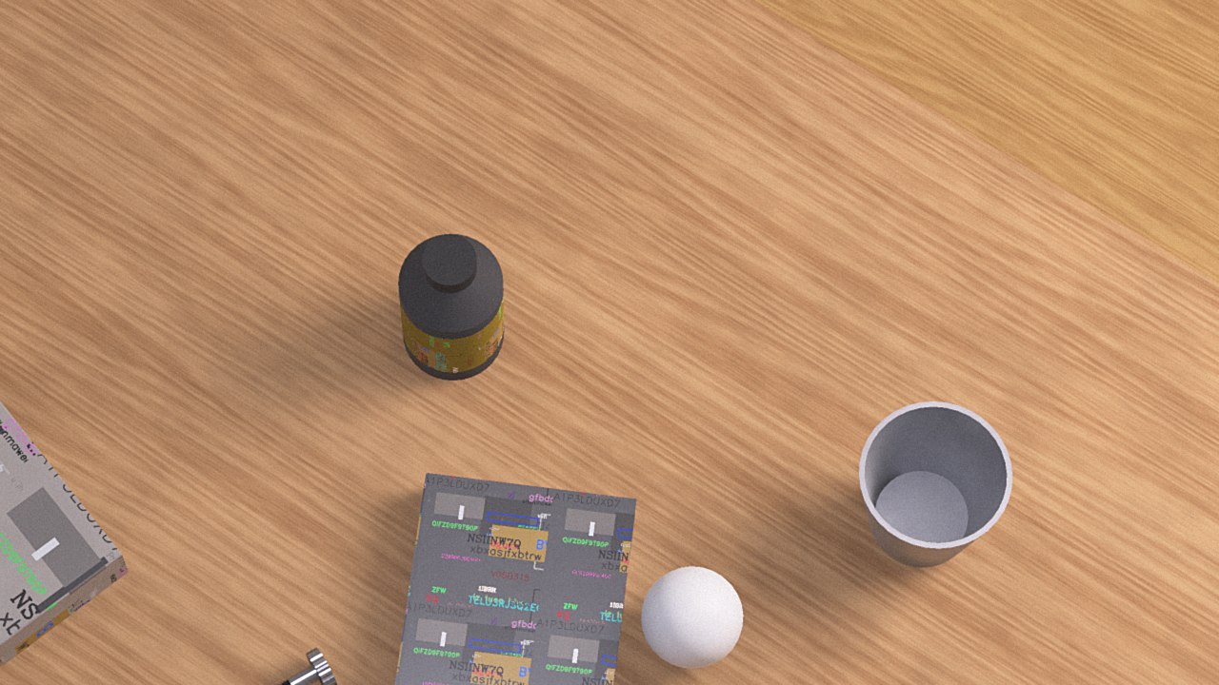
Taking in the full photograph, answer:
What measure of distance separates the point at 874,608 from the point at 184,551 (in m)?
0.392

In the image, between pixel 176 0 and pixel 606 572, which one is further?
pixel 176 0

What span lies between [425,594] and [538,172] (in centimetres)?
27.3

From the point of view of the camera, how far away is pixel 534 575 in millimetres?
2135

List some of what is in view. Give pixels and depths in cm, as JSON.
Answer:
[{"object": "cup", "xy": [932, 481], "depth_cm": 218.4}]

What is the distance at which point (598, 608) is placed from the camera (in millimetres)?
2130

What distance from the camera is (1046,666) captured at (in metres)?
2.154

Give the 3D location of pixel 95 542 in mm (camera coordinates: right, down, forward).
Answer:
(-286, 111, 2127)

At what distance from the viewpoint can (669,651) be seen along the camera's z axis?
6.925 ft

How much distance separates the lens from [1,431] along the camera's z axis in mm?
2146

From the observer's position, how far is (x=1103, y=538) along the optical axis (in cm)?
217.9

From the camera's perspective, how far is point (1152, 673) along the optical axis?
7.066 feet

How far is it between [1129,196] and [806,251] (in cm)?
103.2

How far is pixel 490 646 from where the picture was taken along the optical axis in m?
2.121

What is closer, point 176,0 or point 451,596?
point 451,596

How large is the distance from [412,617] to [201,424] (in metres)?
0.175

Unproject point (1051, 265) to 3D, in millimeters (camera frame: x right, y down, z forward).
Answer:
(258, -45, 2232)
